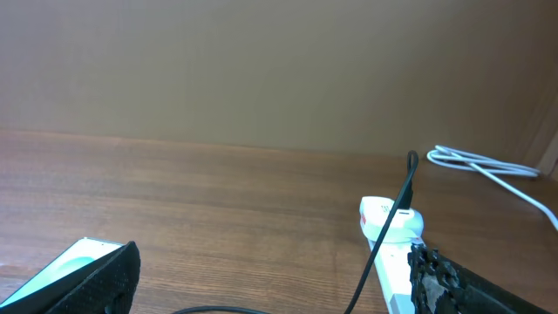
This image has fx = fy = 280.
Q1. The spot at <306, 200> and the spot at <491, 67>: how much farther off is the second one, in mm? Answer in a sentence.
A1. I'd say 90 mm.

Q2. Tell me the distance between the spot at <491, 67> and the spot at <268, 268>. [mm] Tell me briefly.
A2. Straight line: 576 mm.

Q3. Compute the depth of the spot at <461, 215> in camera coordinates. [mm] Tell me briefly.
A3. 448 mm, roughly.

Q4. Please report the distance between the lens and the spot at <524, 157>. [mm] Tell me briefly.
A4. 628 mm, roughly.

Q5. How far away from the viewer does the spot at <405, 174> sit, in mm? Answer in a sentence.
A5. The camera is 566 mm from the spot at <405, 174>.

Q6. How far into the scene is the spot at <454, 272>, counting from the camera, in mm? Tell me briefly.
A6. Estimated at 74 mm.

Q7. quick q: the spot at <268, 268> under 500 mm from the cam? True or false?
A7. true

